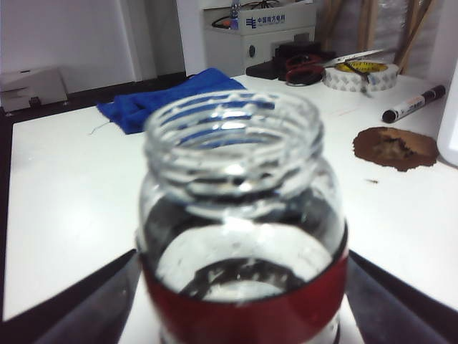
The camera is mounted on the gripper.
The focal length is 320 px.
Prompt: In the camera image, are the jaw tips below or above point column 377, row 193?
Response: below

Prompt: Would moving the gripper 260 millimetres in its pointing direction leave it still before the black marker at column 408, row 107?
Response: yes

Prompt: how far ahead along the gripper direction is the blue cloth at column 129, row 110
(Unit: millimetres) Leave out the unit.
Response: 365

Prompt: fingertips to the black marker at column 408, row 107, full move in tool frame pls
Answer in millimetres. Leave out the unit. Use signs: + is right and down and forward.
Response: (224, 66, 339)

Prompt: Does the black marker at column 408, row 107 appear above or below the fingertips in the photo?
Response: above

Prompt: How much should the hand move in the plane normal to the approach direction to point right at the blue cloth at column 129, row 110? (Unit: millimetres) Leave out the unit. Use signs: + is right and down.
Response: (-142, 83)

